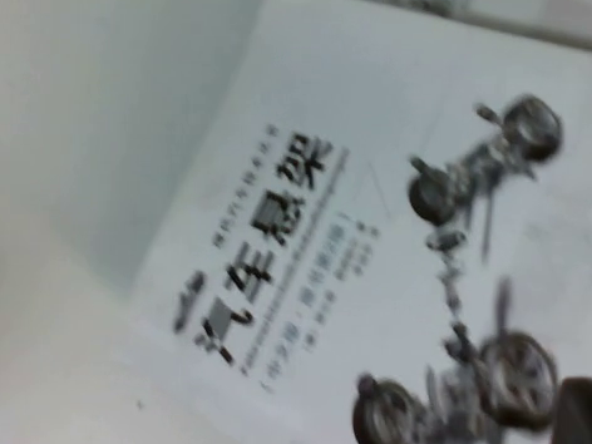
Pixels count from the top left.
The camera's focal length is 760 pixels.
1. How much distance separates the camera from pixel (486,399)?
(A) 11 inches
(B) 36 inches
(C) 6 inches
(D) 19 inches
A
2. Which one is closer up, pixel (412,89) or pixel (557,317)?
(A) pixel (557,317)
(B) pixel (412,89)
A
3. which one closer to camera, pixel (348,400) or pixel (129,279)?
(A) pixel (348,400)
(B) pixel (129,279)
A
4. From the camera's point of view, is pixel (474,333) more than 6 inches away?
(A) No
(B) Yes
B
